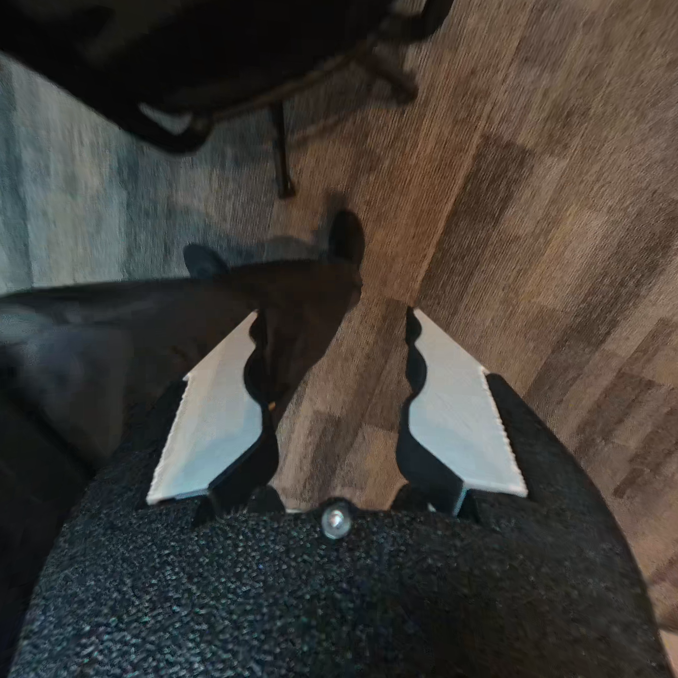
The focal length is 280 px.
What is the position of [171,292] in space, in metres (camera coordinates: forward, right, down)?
(0.275, -0.162, -0.045)

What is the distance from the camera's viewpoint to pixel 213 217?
0.877 metres

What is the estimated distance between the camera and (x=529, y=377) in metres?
1.006

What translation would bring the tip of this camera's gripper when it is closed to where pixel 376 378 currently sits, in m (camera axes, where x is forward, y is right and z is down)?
(0.892, 0.137, 0.157)

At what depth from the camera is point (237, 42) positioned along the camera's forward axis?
1.189 ft

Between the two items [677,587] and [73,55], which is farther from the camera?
[677,587]

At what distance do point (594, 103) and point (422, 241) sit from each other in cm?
52.1

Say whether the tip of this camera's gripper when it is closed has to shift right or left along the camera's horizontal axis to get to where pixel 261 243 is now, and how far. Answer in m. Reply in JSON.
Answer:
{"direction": "left", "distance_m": 0.243}

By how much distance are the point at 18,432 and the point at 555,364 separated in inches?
48.92

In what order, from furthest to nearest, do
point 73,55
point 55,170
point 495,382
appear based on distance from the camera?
point 55,170
point 73,55
point 495,382

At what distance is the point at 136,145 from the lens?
0.818m

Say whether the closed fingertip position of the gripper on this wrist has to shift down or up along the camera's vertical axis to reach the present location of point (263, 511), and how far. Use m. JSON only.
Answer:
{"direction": "down", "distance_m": 0.048}

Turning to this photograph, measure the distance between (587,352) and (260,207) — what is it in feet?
3.829

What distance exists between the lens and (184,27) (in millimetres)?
320

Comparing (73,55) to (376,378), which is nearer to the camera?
(73,55)

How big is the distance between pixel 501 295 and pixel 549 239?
0.199m

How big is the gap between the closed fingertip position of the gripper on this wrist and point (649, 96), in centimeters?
113.2

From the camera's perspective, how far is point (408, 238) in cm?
86.9

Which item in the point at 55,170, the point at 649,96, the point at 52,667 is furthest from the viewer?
the point at 55,170

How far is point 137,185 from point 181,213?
0.143m

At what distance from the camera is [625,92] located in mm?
716

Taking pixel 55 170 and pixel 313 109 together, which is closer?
pixel 313 109

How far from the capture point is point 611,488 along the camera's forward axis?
1159mm

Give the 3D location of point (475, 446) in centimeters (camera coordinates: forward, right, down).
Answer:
(7.0, 3.3, 2.6)

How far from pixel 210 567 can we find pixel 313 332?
38.7 centimetres

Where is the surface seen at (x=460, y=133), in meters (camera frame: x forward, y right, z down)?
(0.767, 0.328, -0.554)

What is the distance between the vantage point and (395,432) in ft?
3.697
